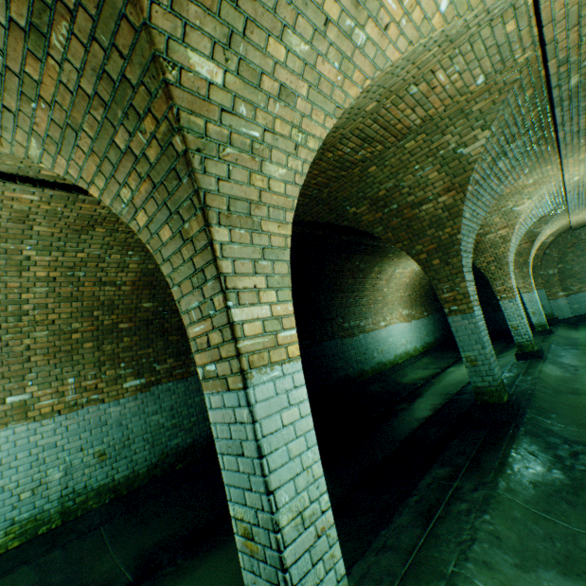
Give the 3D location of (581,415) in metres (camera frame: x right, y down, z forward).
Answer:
(4.89, 2.07, 5.06)

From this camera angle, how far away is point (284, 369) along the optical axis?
1.89 m

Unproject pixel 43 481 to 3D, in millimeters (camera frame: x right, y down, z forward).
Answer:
(-3753, 2834, 4586)

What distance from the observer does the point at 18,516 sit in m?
4.32

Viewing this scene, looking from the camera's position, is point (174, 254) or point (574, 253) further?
point (574, 253)

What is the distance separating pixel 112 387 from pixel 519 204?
1029 centimetres

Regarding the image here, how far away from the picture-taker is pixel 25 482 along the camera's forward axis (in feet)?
14.6

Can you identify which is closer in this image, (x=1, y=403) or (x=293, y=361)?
(x=293, y=361)

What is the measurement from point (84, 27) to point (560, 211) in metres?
14.0

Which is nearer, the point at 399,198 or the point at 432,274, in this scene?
the point at 399,198

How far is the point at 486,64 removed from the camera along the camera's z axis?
10.6 ft

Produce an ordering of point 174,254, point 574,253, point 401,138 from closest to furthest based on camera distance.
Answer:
point 174,254 < point 401,138 < point 574,253

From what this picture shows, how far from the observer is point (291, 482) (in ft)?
5.59

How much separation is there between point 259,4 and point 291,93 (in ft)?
1.48

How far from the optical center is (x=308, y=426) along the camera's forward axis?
1.90 m

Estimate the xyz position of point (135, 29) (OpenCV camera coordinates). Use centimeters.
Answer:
(-70, -118, 137)

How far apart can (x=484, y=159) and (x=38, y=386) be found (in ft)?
25.4

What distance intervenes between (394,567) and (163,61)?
3.83 meters

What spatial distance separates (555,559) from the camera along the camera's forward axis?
2.48m

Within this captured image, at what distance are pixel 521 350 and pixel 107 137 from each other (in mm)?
10901

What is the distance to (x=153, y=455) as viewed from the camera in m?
5.69

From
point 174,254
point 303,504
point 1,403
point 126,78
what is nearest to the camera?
point 126,78

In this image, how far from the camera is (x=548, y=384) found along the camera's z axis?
6409 mm
